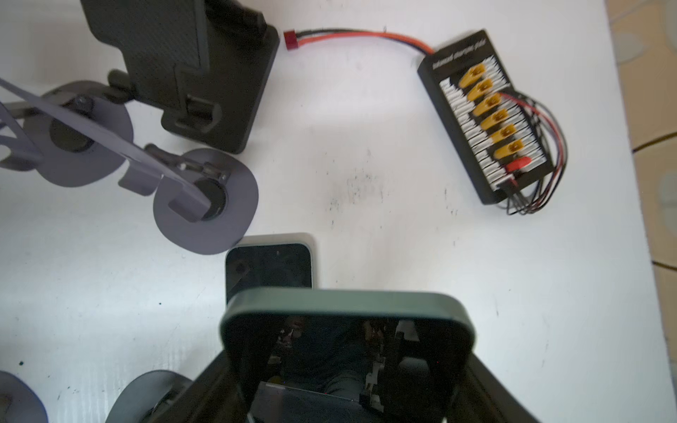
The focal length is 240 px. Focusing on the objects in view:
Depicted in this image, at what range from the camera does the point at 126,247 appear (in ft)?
0.663

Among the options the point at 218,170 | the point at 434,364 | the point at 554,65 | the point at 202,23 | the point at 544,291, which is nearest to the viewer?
the point at 434,364

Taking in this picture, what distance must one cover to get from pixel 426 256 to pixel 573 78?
0.802 feet

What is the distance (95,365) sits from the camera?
0.192 m

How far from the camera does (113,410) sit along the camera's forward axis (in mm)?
189

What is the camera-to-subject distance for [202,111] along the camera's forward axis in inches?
6.19

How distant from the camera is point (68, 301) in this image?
0.195 meters

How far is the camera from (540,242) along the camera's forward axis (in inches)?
9.18

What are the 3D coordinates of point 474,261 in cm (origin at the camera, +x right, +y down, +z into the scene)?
(12.5, 4.9, 22.6)

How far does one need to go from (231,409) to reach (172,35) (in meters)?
0.164

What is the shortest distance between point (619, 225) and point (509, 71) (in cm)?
18.6

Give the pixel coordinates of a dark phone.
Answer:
(345, 310)

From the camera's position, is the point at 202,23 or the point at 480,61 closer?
the point at 202,23

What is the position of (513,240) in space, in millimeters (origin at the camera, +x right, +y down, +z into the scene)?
(165, 31, 231)

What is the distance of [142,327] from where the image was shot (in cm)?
19.7

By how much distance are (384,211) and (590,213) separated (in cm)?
21.2

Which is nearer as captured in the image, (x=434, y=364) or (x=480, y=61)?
(x=434, y=364)

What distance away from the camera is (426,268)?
0.726 ft
